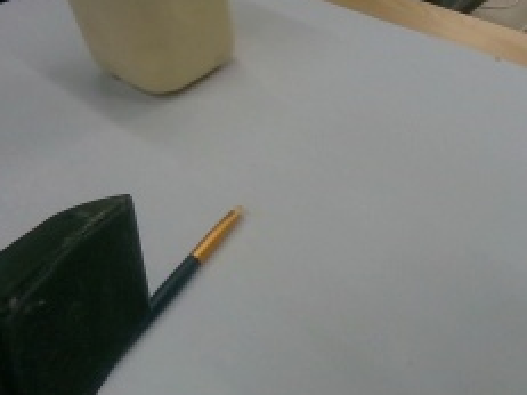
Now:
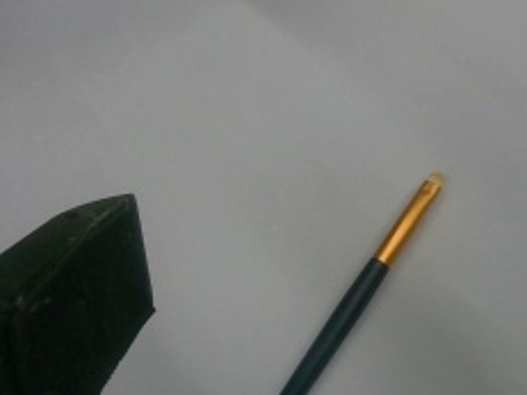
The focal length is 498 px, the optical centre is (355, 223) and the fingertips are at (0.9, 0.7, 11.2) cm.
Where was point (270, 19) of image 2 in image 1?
[136, 135]
